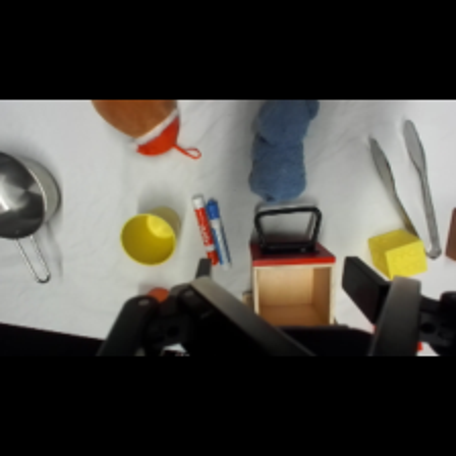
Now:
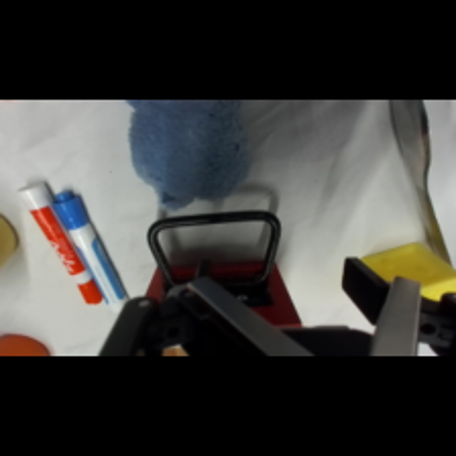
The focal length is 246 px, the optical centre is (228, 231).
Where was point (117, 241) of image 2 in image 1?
[230, 227]
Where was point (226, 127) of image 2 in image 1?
[298, 167]
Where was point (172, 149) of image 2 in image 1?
[275, 177]
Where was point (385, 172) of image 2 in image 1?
[375, 188]
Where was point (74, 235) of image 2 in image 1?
[211, 223]
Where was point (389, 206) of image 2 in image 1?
[380, 207]
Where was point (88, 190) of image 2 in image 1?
[222, 199]
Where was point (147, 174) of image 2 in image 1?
[262, 188]
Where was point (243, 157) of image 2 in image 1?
[304, 180]
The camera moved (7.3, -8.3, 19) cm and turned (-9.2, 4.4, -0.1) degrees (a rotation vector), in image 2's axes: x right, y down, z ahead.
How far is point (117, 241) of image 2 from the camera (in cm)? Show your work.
Same point in image 1: (230, 227)
Lens distortion: small
With the camera's turn undone = (230, 227) rotated by (9.2, -4.4, 0.1) degrees = (211, 187)
Parallax in x = 211 - 117 = 94 px
Pixels from centre = 211 - 228 = -17 px
Depth = (focal length · move right - pixels from centre · move ahead) / parallax = (246 · 7.3 - (-17) · 19) / 94 = (1795.8 - (-323)) / 94 = 2118.8 / 94 = 22.5 cm
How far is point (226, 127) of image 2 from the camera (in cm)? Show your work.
Same point in image 1: (298, 167)
Lens distortion: small
With the camera's turn undone = (298, 167) rotated by (9.2, -4.4, 0.1) degrees = (281, 124)
Parallax in x = 281 - 226 = 55 px
Pixels from centre = 281 - 228 = 53 px
Depth = (focal length · move right - pixels from centre · move ahead) / parallax = (246 · 7.3 - 53 · 19) / 55 = (1795.8 - 1007) / 55 = 788.8 / 55 = 14.3 cm
